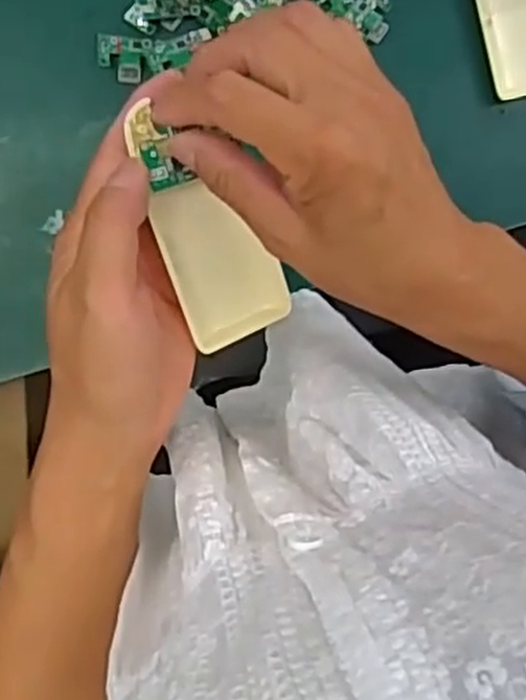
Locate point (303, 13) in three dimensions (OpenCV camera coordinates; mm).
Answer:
(14, -119, 277)

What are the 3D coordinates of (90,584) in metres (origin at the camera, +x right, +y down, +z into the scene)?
(-0.063, 0.085, 0.309)

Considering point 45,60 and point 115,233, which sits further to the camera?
point 45,60

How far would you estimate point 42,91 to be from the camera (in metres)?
0.481

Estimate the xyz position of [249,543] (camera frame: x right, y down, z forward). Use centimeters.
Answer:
(-0.4, 6.2, 26.8)

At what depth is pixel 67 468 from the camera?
0.991 feet

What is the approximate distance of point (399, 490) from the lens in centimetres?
26.6

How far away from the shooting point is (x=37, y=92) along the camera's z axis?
0.481m

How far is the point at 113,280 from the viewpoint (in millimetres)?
287

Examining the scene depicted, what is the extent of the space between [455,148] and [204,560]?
1.150 feet

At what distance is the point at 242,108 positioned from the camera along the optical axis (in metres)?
0.263

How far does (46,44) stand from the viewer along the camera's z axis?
47.6 cm

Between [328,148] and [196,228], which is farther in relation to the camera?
[196,228]

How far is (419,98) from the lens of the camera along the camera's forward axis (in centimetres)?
51.1

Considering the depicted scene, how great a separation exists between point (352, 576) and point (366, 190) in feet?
0.391

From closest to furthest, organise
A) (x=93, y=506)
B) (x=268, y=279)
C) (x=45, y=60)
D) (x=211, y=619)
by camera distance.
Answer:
(x=211, y=619), (x=93, y=506), (x=268, y=279), (x=45, y=60)

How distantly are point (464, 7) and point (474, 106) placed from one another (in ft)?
0.203

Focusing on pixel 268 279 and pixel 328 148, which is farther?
pixel 268 279

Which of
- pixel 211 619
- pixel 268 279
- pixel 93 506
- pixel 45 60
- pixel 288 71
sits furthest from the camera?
pixel 45 60

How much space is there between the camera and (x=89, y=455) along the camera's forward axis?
0.300 m

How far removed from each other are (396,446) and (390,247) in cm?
6.8

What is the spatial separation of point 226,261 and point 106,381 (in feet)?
0.265

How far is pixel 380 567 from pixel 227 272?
0.160 m
